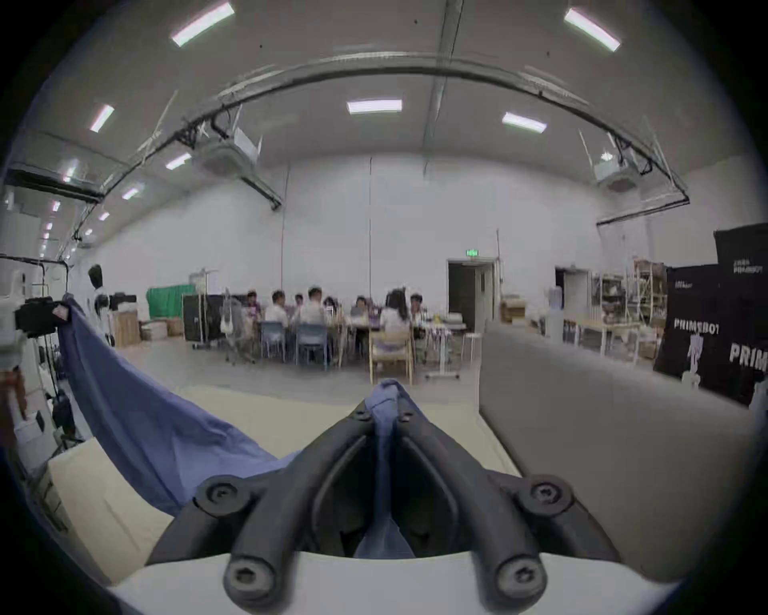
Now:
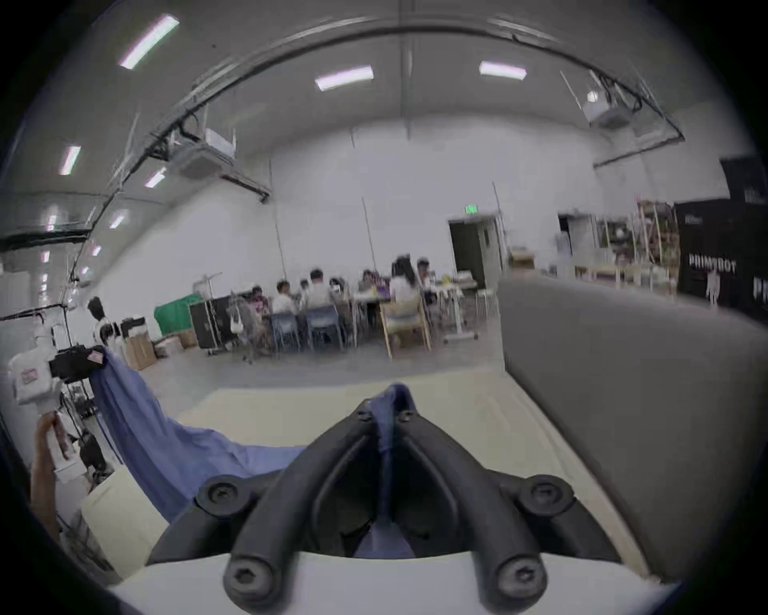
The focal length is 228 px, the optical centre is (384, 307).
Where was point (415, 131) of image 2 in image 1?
[432, 169]
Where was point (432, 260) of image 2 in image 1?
[425, 297]
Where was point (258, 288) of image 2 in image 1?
[254, 294]
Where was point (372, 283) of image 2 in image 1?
[365, 310]
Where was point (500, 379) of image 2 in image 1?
[473, 420]
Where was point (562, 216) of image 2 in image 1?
[558, 270]
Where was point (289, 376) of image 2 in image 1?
[269, 385]
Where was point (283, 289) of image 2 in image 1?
[278, 300]
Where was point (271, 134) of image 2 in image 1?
[294, 145]
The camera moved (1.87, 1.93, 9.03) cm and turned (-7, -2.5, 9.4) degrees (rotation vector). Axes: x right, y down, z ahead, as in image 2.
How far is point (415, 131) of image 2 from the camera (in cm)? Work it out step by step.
In image 1: (432, 169)
Lens distortion: too large to triangulate
Depth ≈ 514.5 cm
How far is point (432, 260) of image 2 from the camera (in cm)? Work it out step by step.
In image 1: (425, 297)
Lens distortion: small
With the camera's turn undone = (425, 297) rotated by (7, 2.5, -9.4) degrees = (431, 261)
Shift in x = 431 - 432 = -1 px, too small to triangulate
Depth ≈ 582.0 cm
